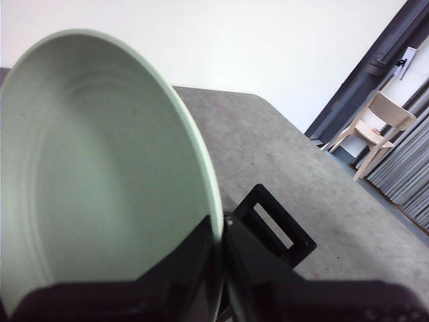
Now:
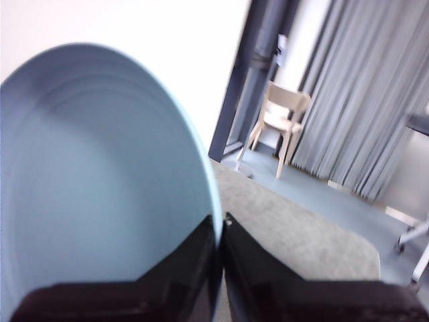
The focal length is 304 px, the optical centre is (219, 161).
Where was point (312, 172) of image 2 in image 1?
[387, 194]
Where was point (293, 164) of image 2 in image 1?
[370, 179]
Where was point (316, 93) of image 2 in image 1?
[421, 118]
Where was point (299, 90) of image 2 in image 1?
[405, 109]
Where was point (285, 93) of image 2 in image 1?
[390, 107]
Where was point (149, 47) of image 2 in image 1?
[299, 28]
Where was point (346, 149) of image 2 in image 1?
out of view
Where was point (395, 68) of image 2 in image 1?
out of view
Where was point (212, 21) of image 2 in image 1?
[360, 16]
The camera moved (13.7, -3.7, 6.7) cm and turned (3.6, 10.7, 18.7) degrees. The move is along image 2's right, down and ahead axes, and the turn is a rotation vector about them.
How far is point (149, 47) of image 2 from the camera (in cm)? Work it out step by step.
In image 1: (299, 28)
Lens distortion: small
Corrected for the turn = (299, 28) rotated by (-3.6, -10.7, -18.7) degrees = (199, 43)
Shift in x = 199 - 149 = 50 px
Pixels from centre = 199 - 219 = -20 px
Depth = (focal length * move right - pixels from centre * move ahead) / shift = (304 * 13.7 - (-20) * 6.7) / 50 = (4164.8 - (-134)) / 50 = 4298.8 / 50 = 86.0 cm
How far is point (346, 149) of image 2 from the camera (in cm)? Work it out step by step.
In image 1: out of view, so can't triangulate
Depth ≈ 277.8 cm
